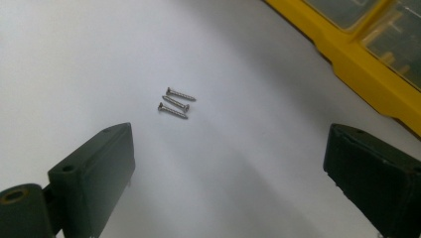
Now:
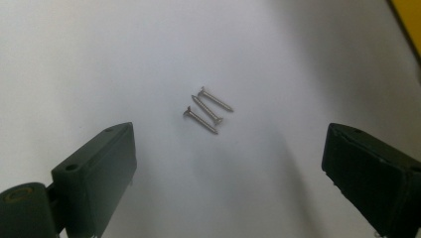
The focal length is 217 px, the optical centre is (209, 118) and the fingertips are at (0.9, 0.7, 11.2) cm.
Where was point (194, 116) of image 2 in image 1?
[166, 109]
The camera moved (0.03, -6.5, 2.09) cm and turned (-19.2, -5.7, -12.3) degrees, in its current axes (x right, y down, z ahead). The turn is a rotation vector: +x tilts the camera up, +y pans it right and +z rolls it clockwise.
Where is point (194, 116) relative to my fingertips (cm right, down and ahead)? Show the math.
Match in image 1: (166, 109)
Lens distortion: small
With the camera's turn undone = (166, 109) rotated by (19.2, 5.7, 12.3) degrees = (197, 26)
Disparity in y = 26 - 116 = -90 px
Pixels from centre = 26 - 118 = -92 px
Depth = (focal length × move down - pixels from centre × move ahead) / disparity = (217 × (-6.5) - (-92) × 2.09) / (-90) = (-1410.5 - (-192.28)) / (-90) = -1218.22 / (-90) = 13.5 cm
Right of the camera = (x - centre x) × depth / focal length = (194 - 209) × 13.5 / 217 = -0.9 cm
Down from the camera = (y - centre y) × depth / focal length = (116 - 118) × 13.5 / 217 = -0.1 cm
From the fingertips = (right, down, depth) - fingertips = (-0.9, -0.1, 13.5) - (0.9, 0.7, 11.2) = (-1.8, -0.8, 2.3) cm
Would the fingertips close on that exact spot? no
